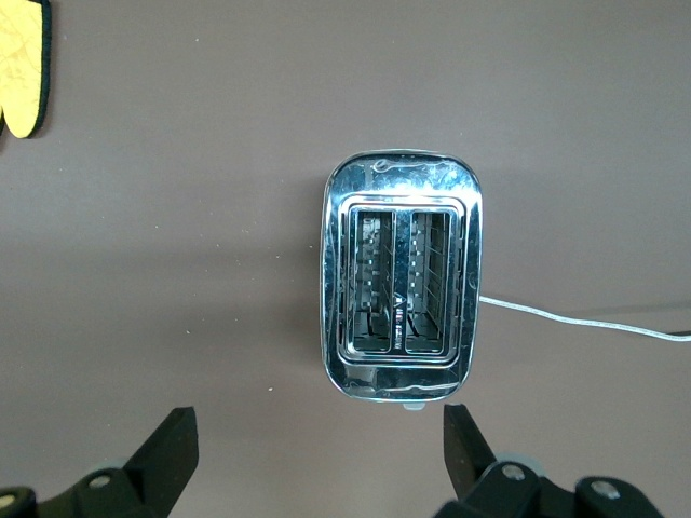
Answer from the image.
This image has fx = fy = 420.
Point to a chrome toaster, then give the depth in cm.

(401, 291), 40.3 cm

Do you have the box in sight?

nope

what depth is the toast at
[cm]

I can't tell, because I don't see any toast.

